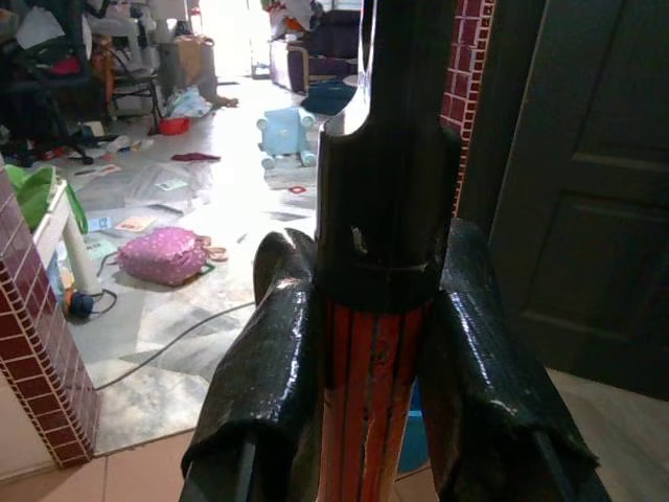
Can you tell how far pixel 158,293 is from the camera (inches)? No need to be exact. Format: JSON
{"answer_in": 55}
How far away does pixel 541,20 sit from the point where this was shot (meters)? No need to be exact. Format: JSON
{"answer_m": 0.81}
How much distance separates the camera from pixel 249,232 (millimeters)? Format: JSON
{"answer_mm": 1757}
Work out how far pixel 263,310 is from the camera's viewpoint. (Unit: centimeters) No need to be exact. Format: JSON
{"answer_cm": 7}
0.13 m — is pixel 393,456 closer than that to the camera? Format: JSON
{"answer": true}
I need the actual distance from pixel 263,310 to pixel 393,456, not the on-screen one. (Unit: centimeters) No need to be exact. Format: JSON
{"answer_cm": 5}
